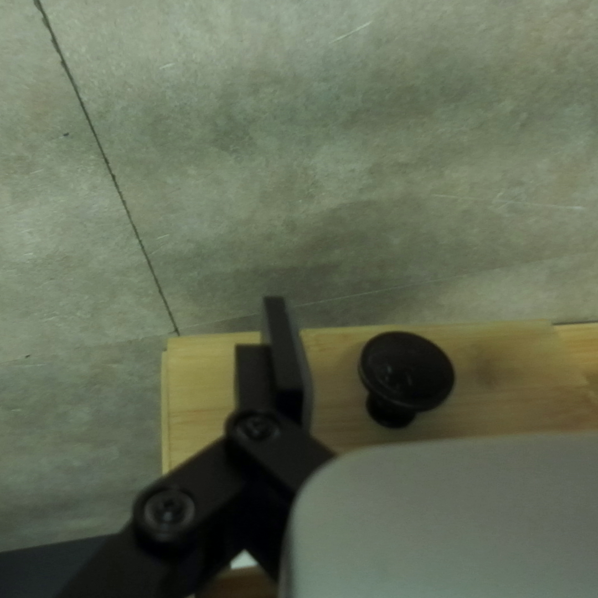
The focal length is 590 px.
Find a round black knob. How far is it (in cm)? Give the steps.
Position in the image: (404, 366)
Edges: (364, 386), (452, 367)
Span in pixels = sqrt((452 - 364)^2 + (386 - 367)^2) = 90 px
True span: about 3.0 cm
Distance from the camera = focal length * true span / span in pixels = 590 * 3.0 / 90 = 19.7 cm
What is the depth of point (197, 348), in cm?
22.7
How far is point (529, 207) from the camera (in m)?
0.307
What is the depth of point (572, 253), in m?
0.336
